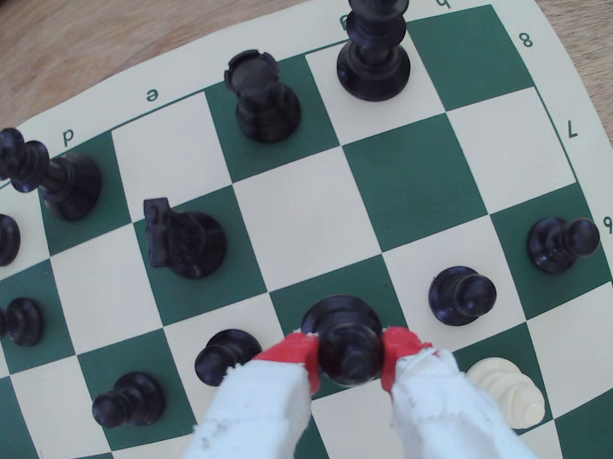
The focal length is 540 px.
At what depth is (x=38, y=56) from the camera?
0.621 feet

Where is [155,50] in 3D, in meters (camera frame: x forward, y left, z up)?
(0.184, 0.058, 0.068)

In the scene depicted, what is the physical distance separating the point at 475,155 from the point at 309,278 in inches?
2.68

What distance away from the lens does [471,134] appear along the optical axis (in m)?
0.169

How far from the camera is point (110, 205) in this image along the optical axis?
17.5cm

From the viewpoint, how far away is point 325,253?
16.6cm

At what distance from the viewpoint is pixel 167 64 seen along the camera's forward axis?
18.1 cm

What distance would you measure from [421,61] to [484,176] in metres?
0.046

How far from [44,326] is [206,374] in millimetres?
79

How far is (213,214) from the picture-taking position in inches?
6.74

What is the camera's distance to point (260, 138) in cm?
17.1

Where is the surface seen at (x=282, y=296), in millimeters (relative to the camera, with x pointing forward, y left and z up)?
(165, 8, -21)

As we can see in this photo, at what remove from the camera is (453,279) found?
0.153 meters

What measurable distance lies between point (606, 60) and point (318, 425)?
0.174 metres

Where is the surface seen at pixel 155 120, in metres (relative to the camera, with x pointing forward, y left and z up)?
(0.178, 0.054, 0.039)

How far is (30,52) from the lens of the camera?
0.624 ft

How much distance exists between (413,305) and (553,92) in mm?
93

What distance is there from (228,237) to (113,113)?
6.6 centimetres
